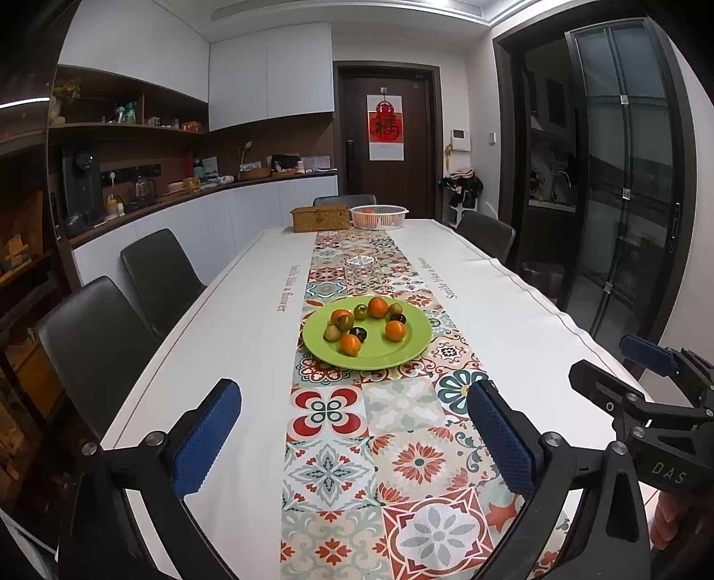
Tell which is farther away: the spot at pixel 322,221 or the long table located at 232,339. the spot at pixel 322,221
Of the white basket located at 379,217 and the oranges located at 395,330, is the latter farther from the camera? no
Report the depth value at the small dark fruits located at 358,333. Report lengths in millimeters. roughly 443 mm
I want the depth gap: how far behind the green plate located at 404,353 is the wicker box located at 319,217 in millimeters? roughly 756 mm
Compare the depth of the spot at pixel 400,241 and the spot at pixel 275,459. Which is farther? the spot at pixel 400,241
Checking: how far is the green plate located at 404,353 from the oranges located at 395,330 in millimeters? roughly 48 mm
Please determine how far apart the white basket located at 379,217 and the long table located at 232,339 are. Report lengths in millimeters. roughly 854 mm
